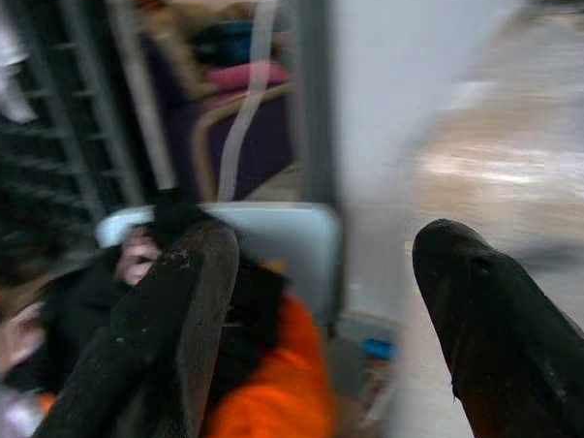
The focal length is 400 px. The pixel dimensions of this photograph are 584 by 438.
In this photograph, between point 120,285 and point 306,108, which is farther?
point 306,108

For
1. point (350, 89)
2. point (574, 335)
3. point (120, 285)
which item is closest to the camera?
point (574, 335)

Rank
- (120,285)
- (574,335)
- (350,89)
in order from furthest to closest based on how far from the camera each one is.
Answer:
1. (350,89)
2. (120,285)
3. (574,335)

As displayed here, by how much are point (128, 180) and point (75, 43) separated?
38.9 cm

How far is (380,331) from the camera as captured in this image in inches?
39.47

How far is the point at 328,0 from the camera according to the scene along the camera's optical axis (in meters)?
0.700

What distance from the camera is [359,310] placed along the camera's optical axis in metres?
1.028

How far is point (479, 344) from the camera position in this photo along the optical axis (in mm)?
70

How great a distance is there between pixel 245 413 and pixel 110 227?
0.395 m

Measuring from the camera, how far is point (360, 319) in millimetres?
1023

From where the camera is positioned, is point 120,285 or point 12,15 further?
point 12,15

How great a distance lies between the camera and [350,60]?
2.484ft

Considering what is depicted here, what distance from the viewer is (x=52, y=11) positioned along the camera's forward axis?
1.014 metres

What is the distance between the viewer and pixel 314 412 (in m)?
0.310

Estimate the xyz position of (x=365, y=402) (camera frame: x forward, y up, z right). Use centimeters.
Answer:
(92.1, -43.3, 17.4)

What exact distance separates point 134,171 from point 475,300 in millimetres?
1235

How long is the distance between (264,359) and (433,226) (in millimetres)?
263

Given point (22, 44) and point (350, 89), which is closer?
point (350, 89)

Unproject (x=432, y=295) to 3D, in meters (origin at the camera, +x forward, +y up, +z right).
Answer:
(0.091, -0.018, 0.033)

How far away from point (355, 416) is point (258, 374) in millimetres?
699

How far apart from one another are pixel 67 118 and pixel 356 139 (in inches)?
34.18

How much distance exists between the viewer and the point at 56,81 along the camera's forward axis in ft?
3.637

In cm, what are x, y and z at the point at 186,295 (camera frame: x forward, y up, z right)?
(6.6, -1.3, -1.8)
